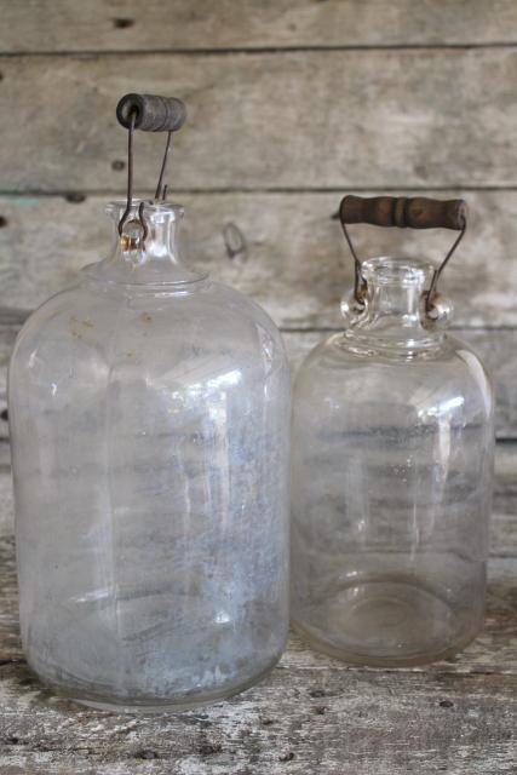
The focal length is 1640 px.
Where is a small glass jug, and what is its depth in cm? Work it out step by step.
Pixel: (150, 478)
Edge pixels: (143, 202), (154, 707)
Apparent size = sqrt((154 - 143)^2 + (707 - 202)^2) = 505 px
Real size ≈ 30.2 cm
Depth = focal length * real size / apparent size = 1640 * 30.2 / 505 = 98.1 cm
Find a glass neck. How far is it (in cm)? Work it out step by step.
Pixel: (145, 246)
Edge pixels: (142, 285), (149, 200)
Apparent size = sqrt((149 - 142)^2 + (285 - 200)^2) = 85 px
Real size ≈ 5.1 cm
Depth = focal length * real size / apparent size = 1640 * 5.1 / 85 = 98.4 cm
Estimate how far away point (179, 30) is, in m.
1.18
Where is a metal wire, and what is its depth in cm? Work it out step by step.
Pixel: (128, 172)
Edge pixels: (121, 235), (133, 110)
Apparent size = sqrt((133 - 121)^2 + (235 - 110)^2) = 126 px
Real size ≈ 7.2 cm
Depth = focal length * real size / apparent size = 1640 * 7.2 / 126 = 93.7 cm
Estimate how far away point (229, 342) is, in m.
0.97
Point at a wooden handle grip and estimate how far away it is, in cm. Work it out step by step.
Pixel: (405, 212)
Edge pixels: (339, 208), (466, 214)
Apparent size = sqrt((466 - 339)^2 + (214 - 208)^2) = 127 px
Real size ≈ 8.0 cm
Depth = focal length * real size / apparent size = 1640 * 8.0 / 127 = 103.3 cm
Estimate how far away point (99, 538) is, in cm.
98.0
